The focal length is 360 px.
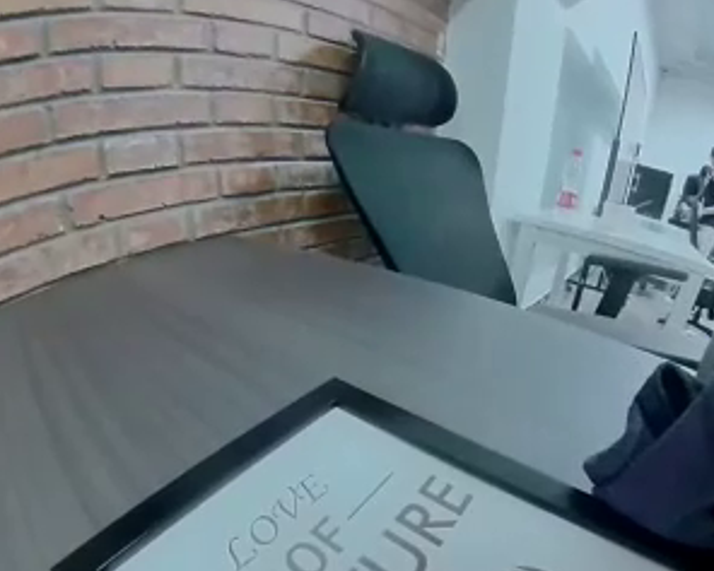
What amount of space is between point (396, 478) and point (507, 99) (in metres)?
1.053

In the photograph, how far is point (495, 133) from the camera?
3.125 ft

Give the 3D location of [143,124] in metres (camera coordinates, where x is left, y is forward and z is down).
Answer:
(0.307, 0.520, -0.247)

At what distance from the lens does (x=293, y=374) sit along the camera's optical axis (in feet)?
0.731

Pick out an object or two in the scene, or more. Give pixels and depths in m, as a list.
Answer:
- cloth [700,471]: 0.074 m
- black office chair [423,172]: 0.782 m

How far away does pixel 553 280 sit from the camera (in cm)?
170.7

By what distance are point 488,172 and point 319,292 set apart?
0.802m

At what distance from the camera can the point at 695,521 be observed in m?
0.073

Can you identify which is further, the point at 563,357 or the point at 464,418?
the point at 563,357

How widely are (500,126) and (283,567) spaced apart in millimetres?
1069

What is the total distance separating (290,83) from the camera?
68.9cm

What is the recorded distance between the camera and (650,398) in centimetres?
10.4

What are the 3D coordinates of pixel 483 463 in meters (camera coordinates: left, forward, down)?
(-0.054, 0.138, 0.076)

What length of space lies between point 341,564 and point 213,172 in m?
0.637

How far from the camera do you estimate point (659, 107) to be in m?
3.118

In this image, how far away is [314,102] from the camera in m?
0.740

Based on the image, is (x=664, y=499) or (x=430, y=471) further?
(x=430, y=471)

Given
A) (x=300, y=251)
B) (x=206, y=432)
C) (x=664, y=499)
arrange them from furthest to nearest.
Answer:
(x=300, y=251)
(x=206, y=432)
(x=664, y=499)
